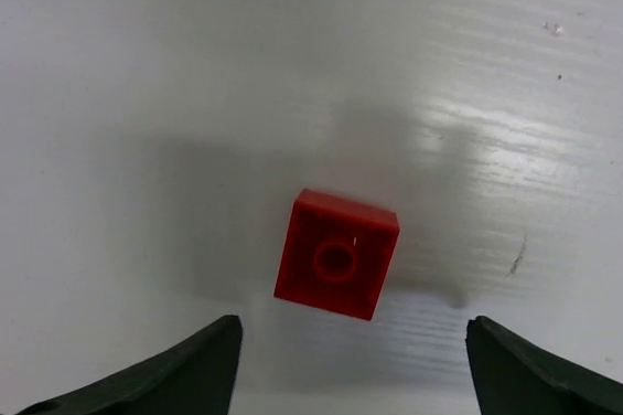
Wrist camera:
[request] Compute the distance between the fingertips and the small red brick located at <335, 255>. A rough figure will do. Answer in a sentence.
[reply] The small red brick located at <335, 255> is located 3 cm from the end effector's fingertips.
